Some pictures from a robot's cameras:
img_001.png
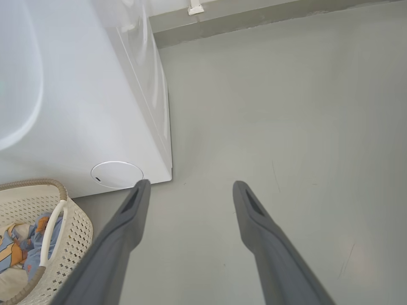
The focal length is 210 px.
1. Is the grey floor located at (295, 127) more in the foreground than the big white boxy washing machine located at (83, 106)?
Nope
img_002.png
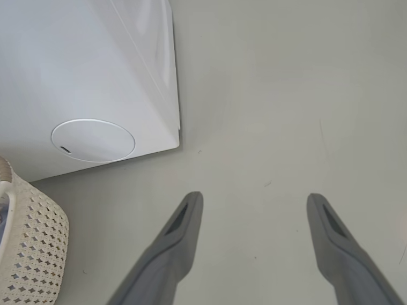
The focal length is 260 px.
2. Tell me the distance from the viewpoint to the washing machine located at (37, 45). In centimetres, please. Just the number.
26.8
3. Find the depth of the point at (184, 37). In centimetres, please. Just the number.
60.8
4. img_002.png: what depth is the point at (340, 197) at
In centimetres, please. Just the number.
34.0
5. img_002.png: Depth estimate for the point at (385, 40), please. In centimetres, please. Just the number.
45.4
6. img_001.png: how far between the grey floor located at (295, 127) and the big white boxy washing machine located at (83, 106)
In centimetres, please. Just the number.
47.4
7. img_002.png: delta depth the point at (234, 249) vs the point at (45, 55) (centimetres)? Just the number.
7.0
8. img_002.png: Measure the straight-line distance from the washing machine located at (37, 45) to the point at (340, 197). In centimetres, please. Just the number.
37.9
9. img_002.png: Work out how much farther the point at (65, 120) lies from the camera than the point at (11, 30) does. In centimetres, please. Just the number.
10.5
